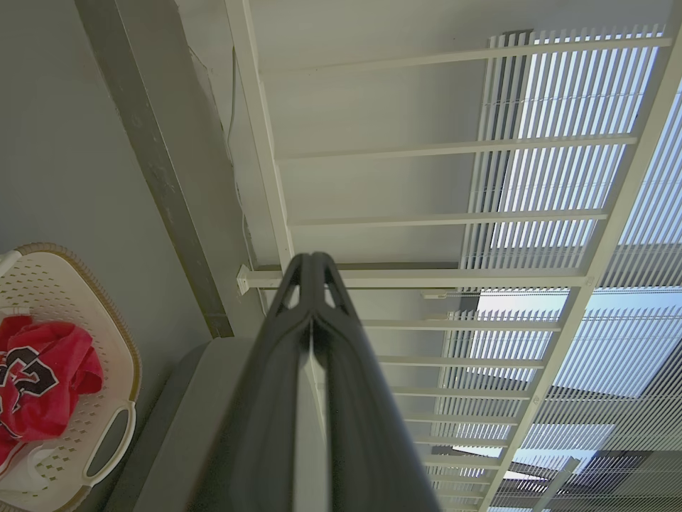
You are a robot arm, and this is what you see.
The distance between the camera and the spot at pixel (591,423) comes out to 159.8 cm.
Between the spot at pixel (17,284) and the spot at pixel (361,106), the lens is nearest to the spot at pixel (17,284).
Between the spot at pixel (396,92) and the spot at pixel (33,25), the greater distance from the camera belongs to the spot at pixel (396,92).
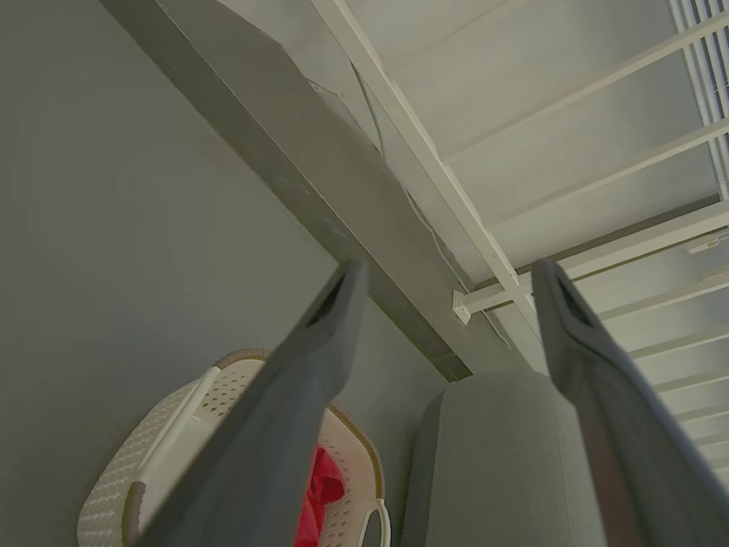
The distance between the camera and the spot at pixel (546,182) comes out to 102.7 cm.
Between the spot at pixel (518,298) and the spot at pixel (129,224), the lens is nearest to the spot at pixel (129,224).
Between the spot at pixel (343,530) and the spot at pixel (344,212), the greater distance from the camera belongs to the spot at pixel (344,212).
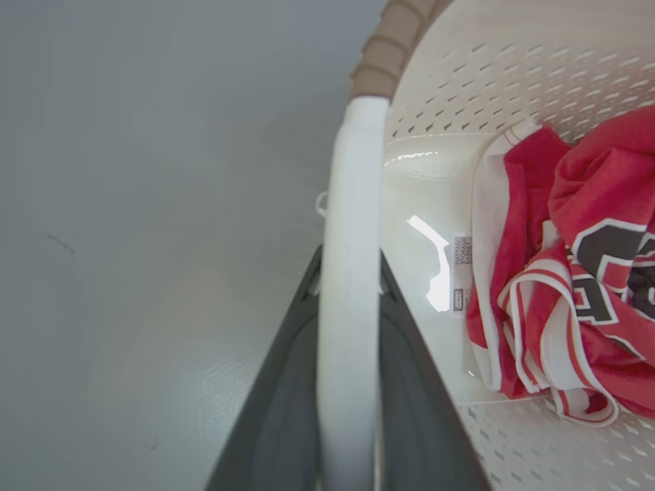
The distance between the camera and the spot at pixel (231,331) comes out to 23.6 cm.
Between the spot at pixel (507,243) and the spot at pixel (409,255), the greater distance from the camera belongs to the spot at pixel (409,255).
